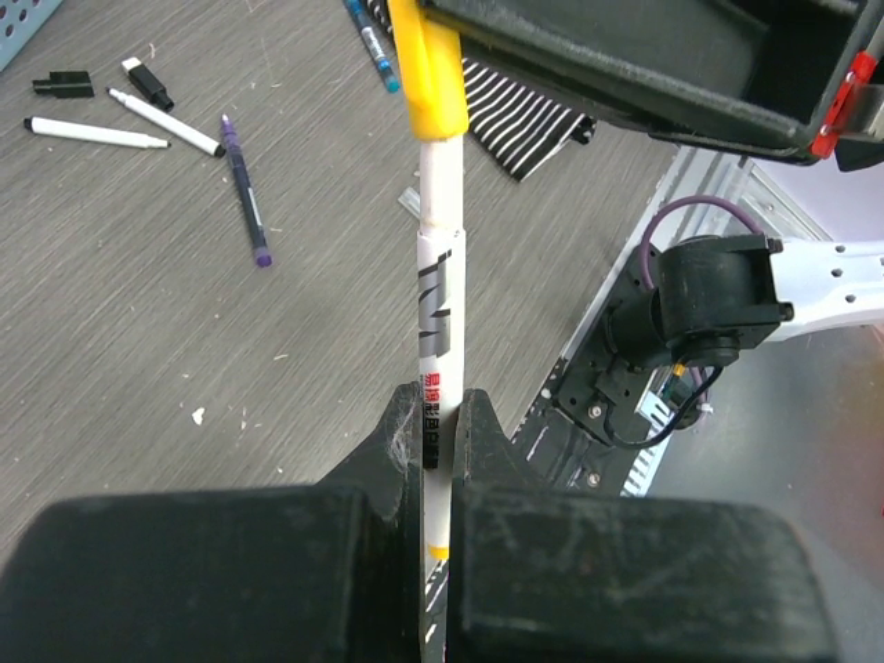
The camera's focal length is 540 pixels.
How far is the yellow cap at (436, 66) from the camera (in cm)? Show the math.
True size: about 1.0 cm
Edge pixels: (401, 72), (461, 62)
Size in the image = sqrt((461 - 401)^2 + (72 - 62)^2) = 61 px
Distance from the camera = focal length * true size / size in the image = 540 * 1.0 / 61 = 8.9 cm
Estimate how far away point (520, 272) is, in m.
0.47
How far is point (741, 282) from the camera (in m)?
0.36
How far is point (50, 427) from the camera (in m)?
0.31
